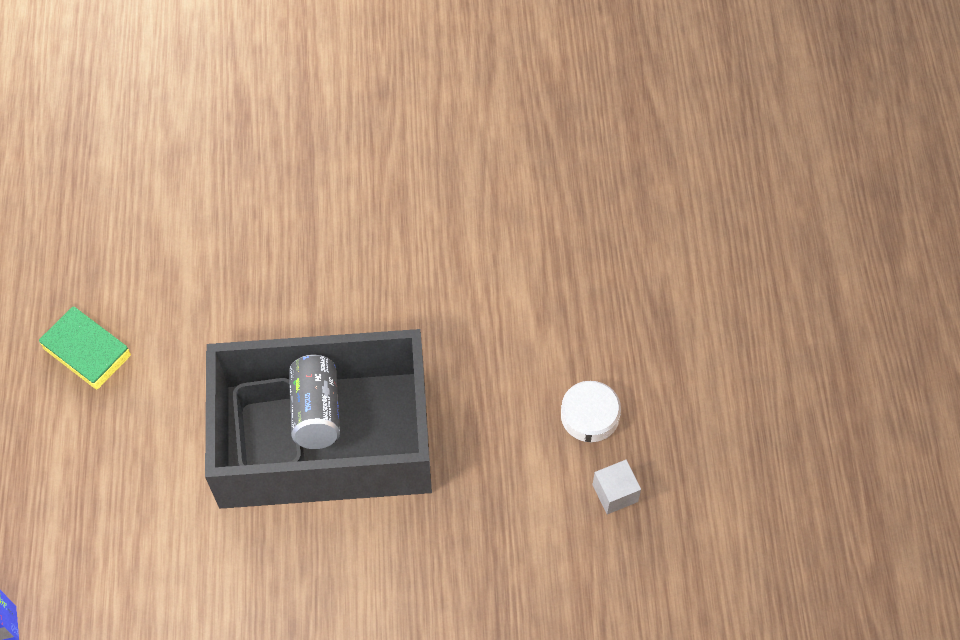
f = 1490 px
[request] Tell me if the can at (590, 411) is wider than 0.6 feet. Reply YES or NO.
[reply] NO.
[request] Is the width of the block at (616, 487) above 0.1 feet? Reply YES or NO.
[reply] YES.
